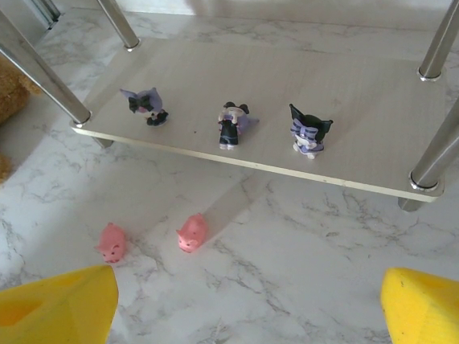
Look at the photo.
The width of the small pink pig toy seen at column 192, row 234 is 43 millimetres.
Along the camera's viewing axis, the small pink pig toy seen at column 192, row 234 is 393 millimetres out.
